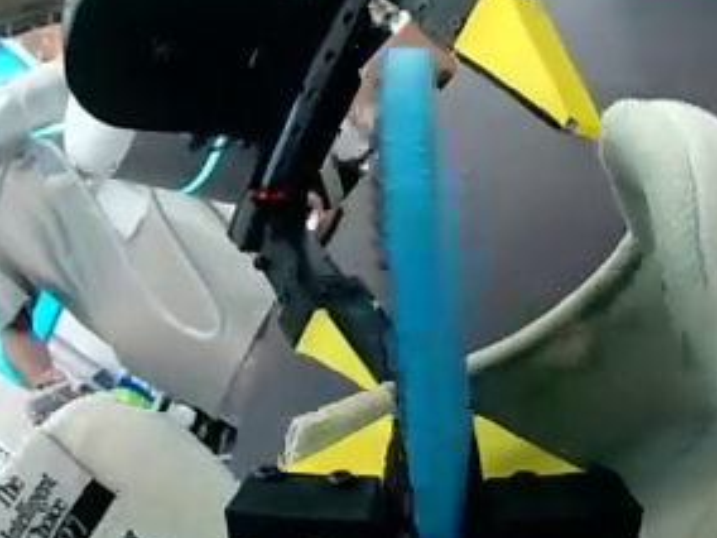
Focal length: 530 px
**Question:** What's the length of the vector from pixel (541, 226) to the insole at pixel (422, 289) (inches)?
**Answer:** 10 inches

**Question:** Compute the depth of the insole at pixel (422, 289) in camera coordinates. (in inches)
**Answer:** 3 inches

**Question:** how far is it pixel (251, 433) to pixel (26, 205)
(in inches)
**Answer:** 22 inches

**Question:** I'd like to know the distance between pixel (177, 251) and pixel (273, 185). (in inches)
**Answer:** 28 inches

**Question:** Depth-wise, which is further back, pixel (541, 226) or pixel (172, 46)?
**Answer:** pixel (541, 226)

